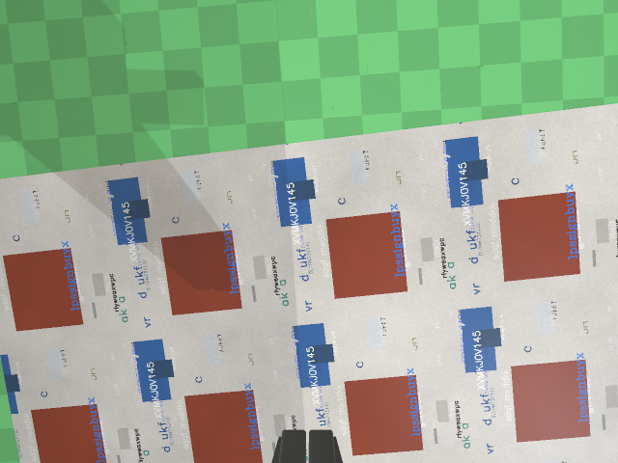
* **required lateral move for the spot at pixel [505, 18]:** right
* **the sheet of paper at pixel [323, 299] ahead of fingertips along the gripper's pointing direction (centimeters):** 7.1
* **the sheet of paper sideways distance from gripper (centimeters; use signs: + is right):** 0.6
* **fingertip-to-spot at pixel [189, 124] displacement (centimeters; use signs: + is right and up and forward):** -4.7, 9.8, 7.5
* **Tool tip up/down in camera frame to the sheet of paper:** up
